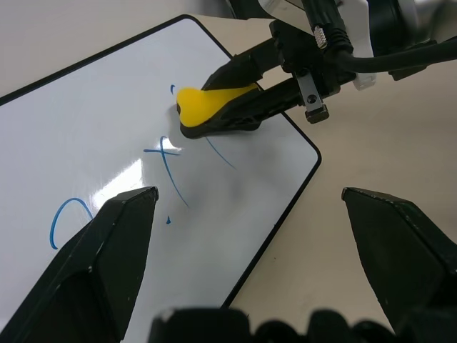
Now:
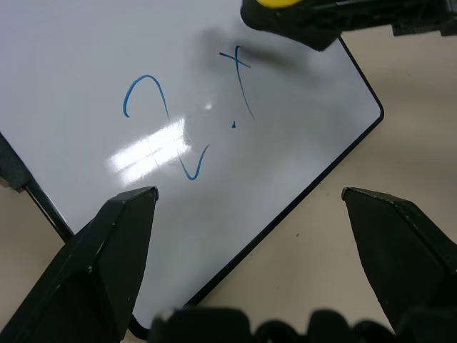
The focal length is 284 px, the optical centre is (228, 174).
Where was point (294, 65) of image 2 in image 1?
[224, 137]
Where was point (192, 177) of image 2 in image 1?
hidden
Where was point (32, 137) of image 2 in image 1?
out of view
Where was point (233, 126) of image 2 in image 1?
[168, 222]
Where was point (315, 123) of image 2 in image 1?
[253, 190]
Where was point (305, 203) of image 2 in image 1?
[253, 275]
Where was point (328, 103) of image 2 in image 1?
[264, 164]
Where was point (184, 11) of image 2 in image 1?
[102, 119]
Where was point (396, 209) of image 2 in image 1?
on the gripper
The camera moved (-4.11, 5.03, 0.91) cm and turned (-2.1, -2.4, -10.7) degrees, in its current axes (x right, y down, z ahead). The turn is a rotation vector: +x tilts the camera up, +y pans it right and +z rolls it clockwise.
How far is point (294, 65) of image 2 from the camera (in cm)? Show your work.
Same point in image 1: (224, 137)
Lens distortion: small
Without the rotation = (224, 137) rotated by (2.1, 2.4, 10.7) degrees = (244, 127)
Shift in y = 127 − 65 = 62 px
Pixels from centre = 127 − 174 = -47 px
Depth = (focal length × move down − pixels from centre × move ahead) / shift = (284 × 5.03 − (-47) × 0.91) / 62 = (1428.52 − (-42.77)) / 62 = 1471.29 / 62 = 23.7 cm
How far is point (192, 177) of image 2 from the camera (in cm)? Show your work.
Same point in image 1: hidden, so can't triangulate
Depth by eye ≈ 16.7 cm
